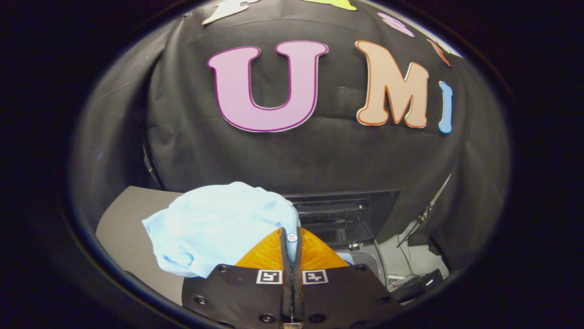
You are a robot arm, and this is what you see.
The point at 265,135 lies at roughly 39.6 centimetres from the camera.
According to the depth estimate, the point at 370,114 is 32.9 centimetres from the camera.
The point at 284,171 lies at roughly 46.6 centimetres from the camera.
